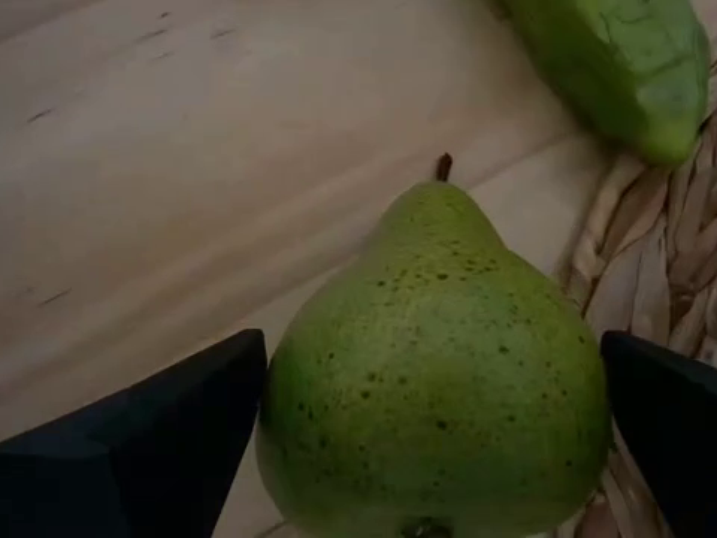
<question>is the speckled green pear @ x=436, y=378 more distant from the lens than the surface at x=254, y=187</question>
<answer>No.</answer>
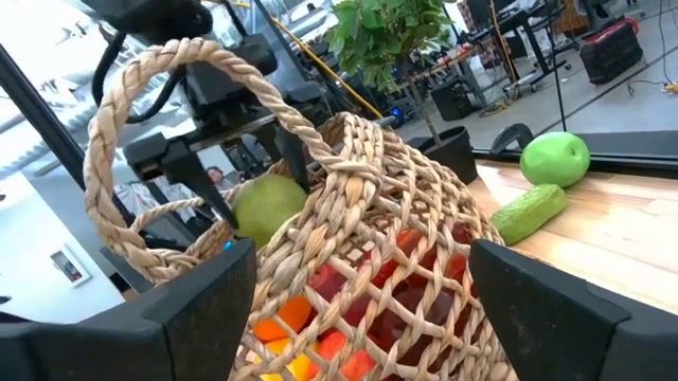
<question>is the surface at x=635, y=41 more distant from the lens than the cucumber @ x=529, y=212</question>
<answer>Yes.</answer>
